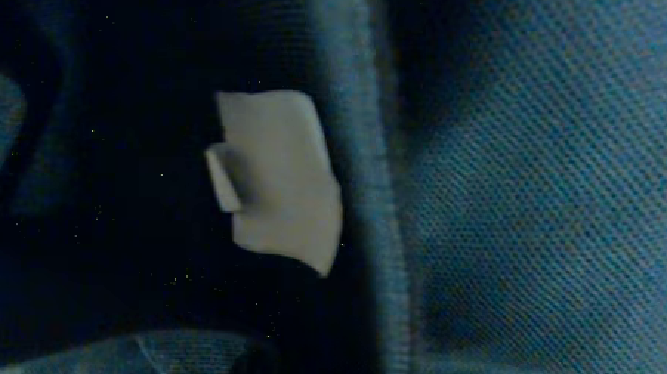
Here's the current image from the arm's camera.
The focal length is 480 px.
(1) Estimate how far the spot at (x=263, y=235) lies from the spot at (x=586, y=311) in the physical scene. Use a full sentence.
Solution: In the real scene, the spot at (x=586, y=311) and the spot at (x=263, y=235) are separated by 5.2 centimeters, point to point.
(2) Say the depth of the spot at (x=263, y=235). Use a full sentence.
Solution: The distance from the camera to the spot at (x=263, y=235) is 8.8 centimeters.
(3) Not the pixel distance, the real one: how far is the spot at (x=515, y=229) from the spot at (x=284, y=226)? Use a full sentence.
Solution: Measured in 3D, the distance from the spot at (x=515, y=229) to the spot at (x=284, y=226) is 3.7 centimeters.
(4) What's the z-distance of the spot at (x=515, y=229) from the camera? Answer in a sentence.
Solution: The distance from the camera to the spot at (x=515, y=229) comes out to 6.9 centimeters.
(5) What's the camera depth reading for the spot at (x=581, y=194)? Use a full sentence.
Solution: The image puts the spot at (x=581, y=194) at a depth of 6.6 centimeters.
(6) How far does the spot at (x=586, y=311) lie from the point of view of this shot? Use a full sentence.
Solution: The image puts the spot at (x=586, y=311) at a depth of 7.1 centimeters.
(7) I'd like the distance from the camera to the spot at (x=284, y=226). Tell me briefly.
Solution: The spot at (x=284, y=226) sits 8.4 centimeters from the camera.
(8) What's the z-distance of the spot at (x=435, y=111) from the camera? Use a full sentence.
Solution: Seen from the camera, the spot at (x=435, y=111) lies at a depth of 6.7 centimeters.
